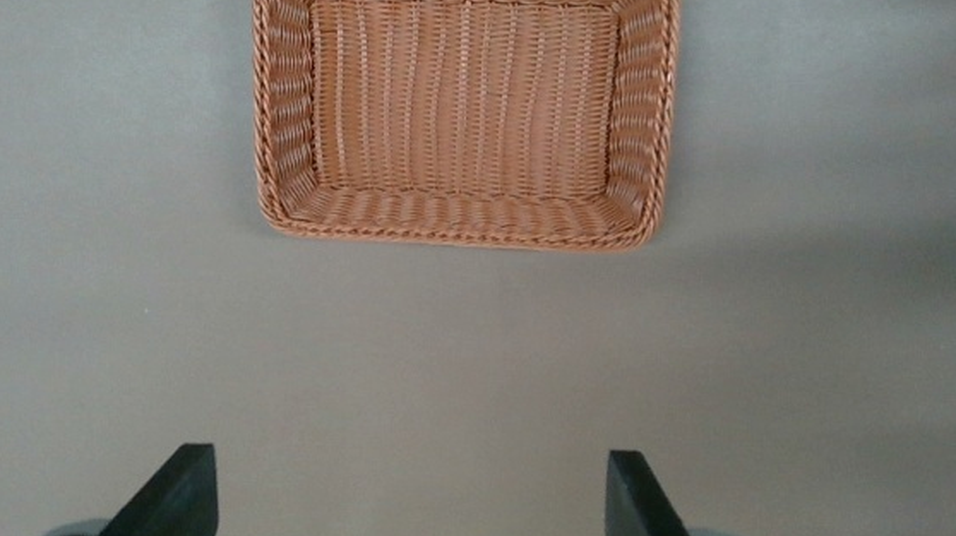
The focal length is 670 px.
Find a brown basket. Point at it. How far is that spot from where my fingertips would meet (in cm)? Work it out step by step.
Where the fingertips would meet: at (412, 486), depth ≈ 16.4 cm
Brown basket: at (458, 91), depth ≈ 60.0 cm
Ahead = object depth − fingertip depth = 60.0 − 16.4 = 43.6 cm
Right of the fingertips ≈ 1.4 cm
Down from the fingertips ≈ -19.2 cm
Distance = √(ahead² + right² + down²) = √(43.6² + 1.4² + (-19.2)²) = 47.7 cm
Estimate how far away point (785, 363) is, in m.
0.646
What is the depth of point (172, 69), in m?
0.599
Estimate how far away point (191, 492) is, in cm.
13.7
